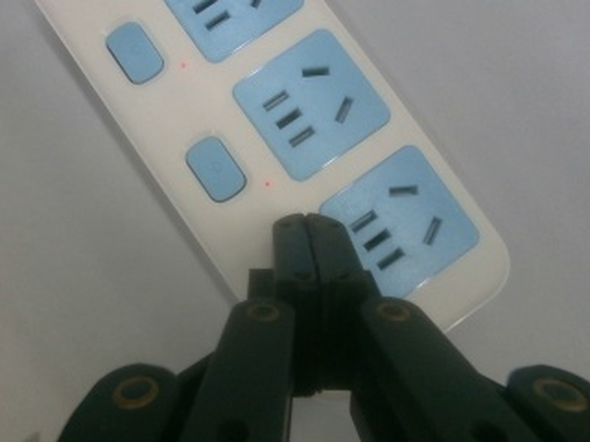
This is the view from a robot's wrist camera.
[INFO] deeper of the strip near (155, 146) and point (583, 155): point (583, 155)
[INFO] point (163, 347) observed depth: 0.135 meters
[INFO] depth of point (330, 185): 0.114 meters
[INFO] point (170, 118) depth (from camera): 0.113 meters
[INFO] est. distance the strip near (155, 146) to point (541, 155): 0.134 meters
[INFO] viewer distance to point (96, 39): 0.114 meters
[INFO] point (50, 356) distance from viewpoint: 0.132 meters
